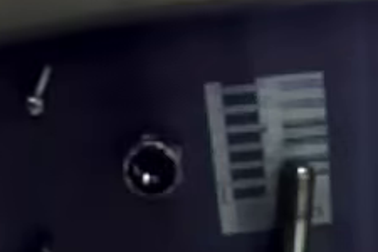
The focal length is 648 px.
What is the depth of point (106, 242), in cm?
21.2
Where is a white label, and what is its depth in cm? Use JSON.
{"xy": [266, 147], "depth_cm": 19.7}
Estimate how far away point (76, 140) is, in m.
0.197
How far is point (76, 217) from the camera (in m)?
0.209
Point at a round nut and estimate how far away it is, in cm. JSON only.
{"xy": [153, 167], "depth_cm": 19.4}
